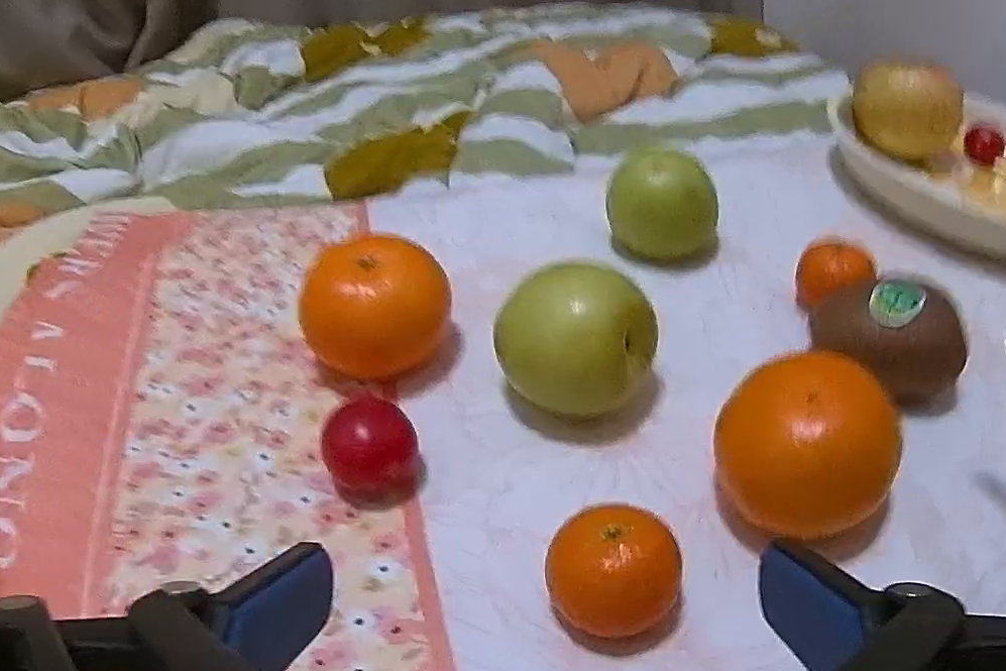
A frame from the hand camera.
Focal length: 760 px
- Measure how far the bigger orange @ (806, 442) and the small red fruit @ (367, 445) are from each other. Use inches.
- 5.2 in
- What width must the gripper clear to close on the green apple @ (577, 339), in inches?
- 2.2 in
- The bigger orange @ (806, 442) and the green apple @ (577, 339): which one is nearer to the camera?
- the bigger orange
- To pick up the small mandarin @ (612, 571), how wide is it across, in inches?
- 1.5 in
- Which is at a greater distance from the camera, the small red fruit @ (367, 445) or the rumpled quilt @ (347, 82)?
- the rumpled quilt
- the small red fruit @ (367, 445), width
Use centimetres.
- 3.1 cm
